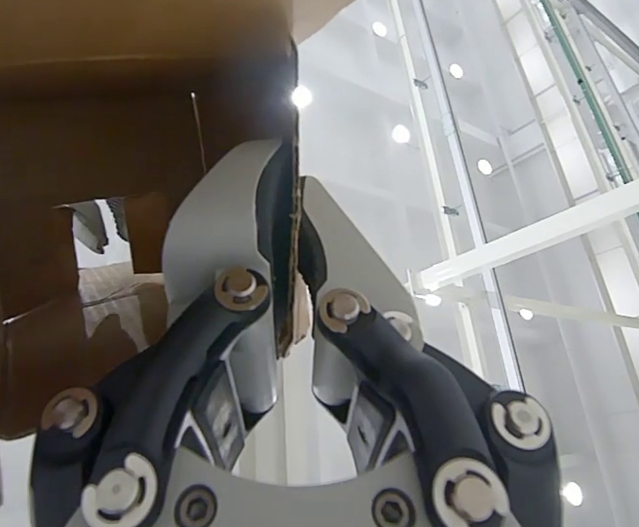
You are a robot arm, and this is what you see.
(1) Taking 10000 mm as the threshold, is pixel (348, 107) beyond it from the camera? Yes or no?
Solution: no
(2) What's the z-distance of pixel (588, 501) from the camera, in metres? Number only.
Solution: 4.891
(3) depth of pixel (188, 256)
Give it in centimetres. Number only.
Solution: 10.4
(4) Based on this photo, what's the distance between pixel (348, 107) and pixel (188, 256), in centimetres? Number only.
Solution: 542.7
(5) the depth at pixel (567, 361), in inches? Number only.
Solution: 203.5
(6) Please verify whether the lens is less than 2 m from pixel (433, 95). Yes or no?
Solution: no
